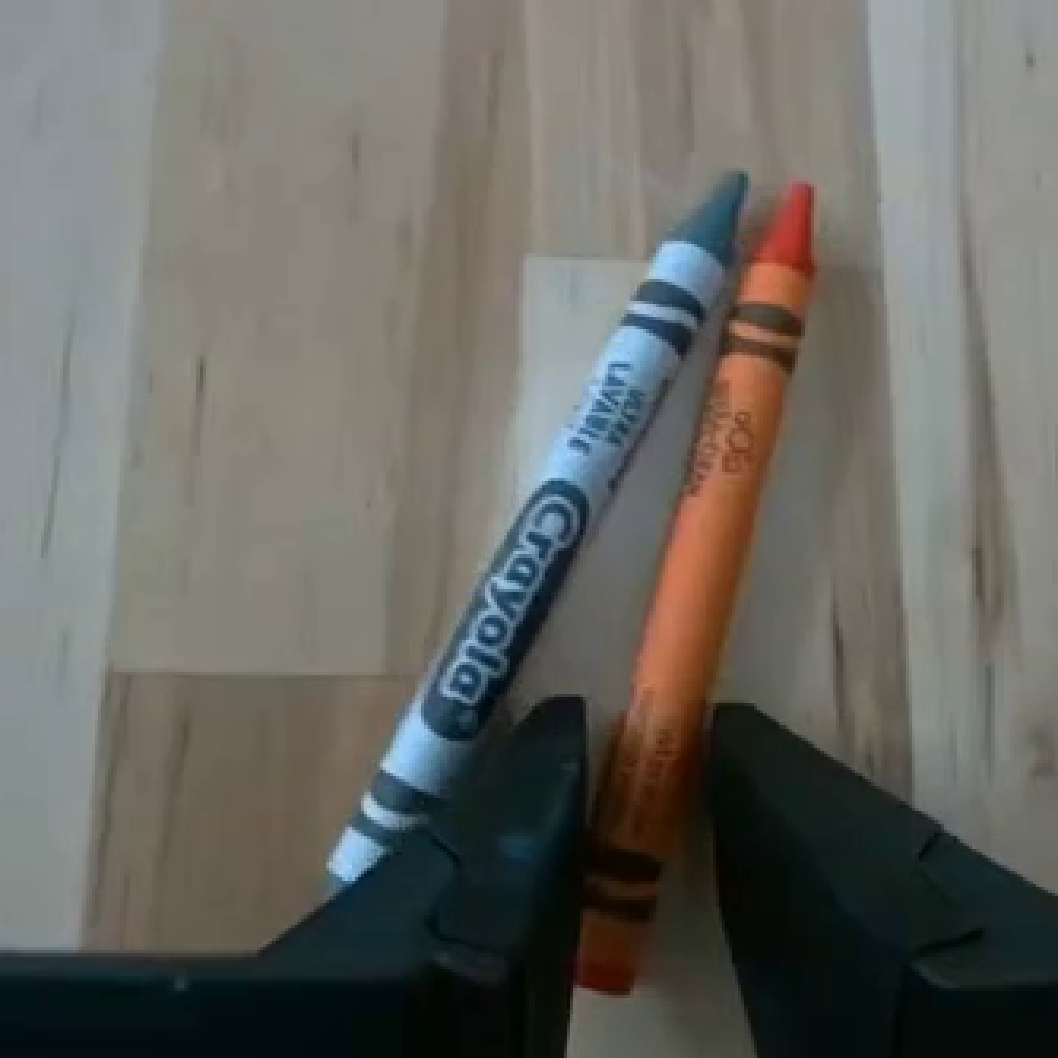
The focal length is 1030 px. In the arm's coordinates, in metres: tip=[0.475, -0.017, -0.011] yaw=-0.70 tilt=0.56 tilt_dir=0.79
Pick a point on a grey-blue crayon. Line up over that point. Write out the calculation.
Grey-blue crayon: at (540, 571)
Going straight down, the gripper lands at: (656, 757)
Offset right in the picture ≈ -0.013 m
Offset up in the picture ≈ 0.019 m
Picture right, in the arm's axes = (cos(yaw), sin(yaw)) = (cos(-0.70), sin(-0.70)) = (0.765, -0.644)
Picture up, in the arm's axes = (-sin(yaw), cos(yaw)) = (0.644, 0.765)
Move = offset right * picture right + offset up * picture up = -0.013 * (0.765, -0.644) + 0.019 * (0.644, 0.765) = (0.002, 0.023) m
Target = tip + move = (0.475, -0.017) + (0.002, 0.023) = (0.477, 0.006) m
Distance to move = sqrt(0.002^2 + 0.023^2) = 0.023 m
Lined up already (within 0.02 m)? 0.023 >= 0.02, so no
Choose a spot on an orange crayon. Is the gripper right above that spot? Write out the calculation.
Orange crayon: at (711, 476)
Going straight down, the gripper lands at: (656, 757)
Offset right in the picture ≈ 0.005 m
Offset up in the picture ≈ 0.029 m
Picture right, in the arm's axes = (cos(yaw), sin(yaw)) = (cos(-0.70), sin(-0.70)) = (0.765, -0.644)
Picture up, in the arm's axes = (-sin(yaw), cos(yaw)) = (0.644, 0.765)
Move = offset right * picture right + offset up * picture up = 0.005 * (0.765, -0.644) + 0.029 * (0.644, 0.765) = (0.023, 0.019) m
Target = tip + move = (0.475, -0.017) + (0.023, 0.019) = (0.498, 0.002) m
Distance to move = sqrt(0.023^2 + 0.019^2) = 0.030 m
Lined up (within 0.02 m)? 0.030 >= 0.02, so no
